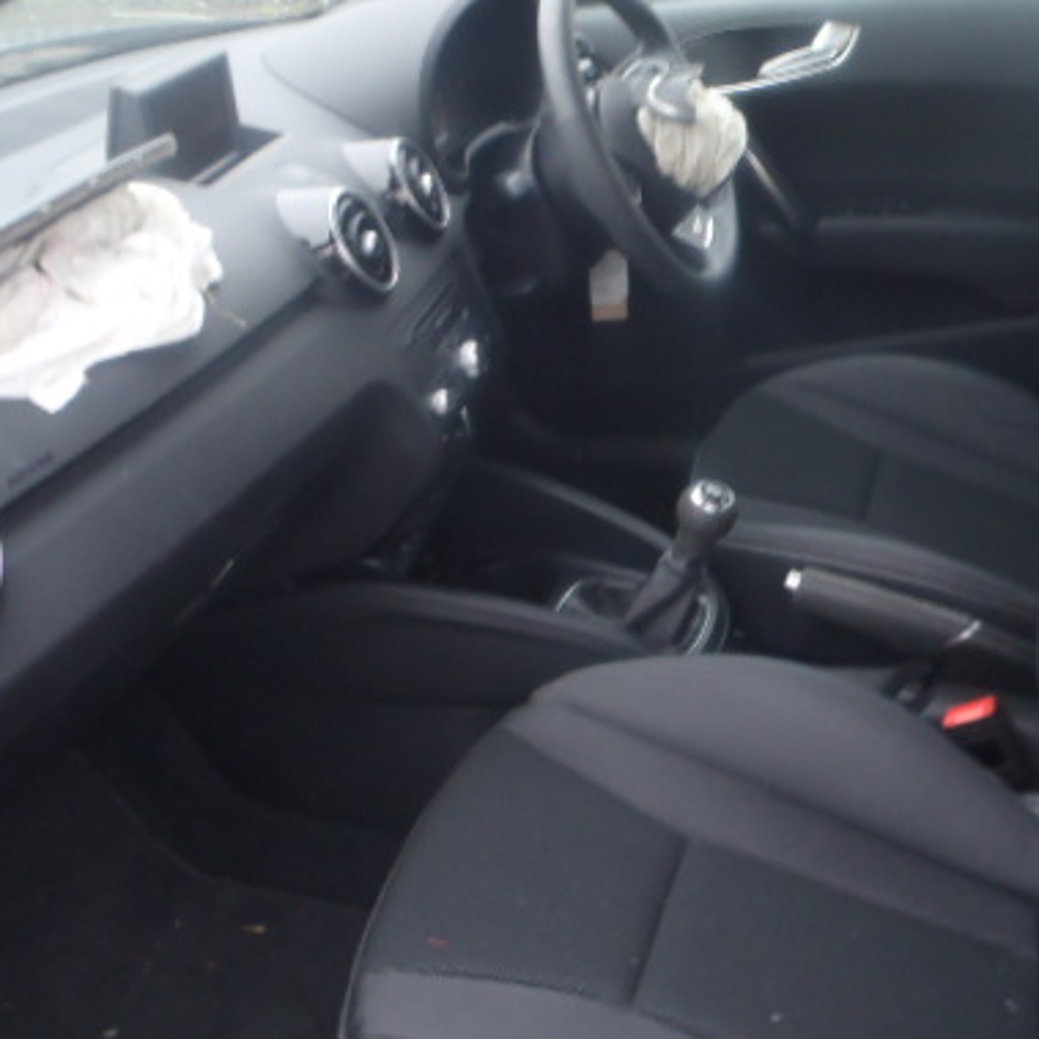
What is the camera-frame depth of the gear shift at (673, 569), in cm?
125.7
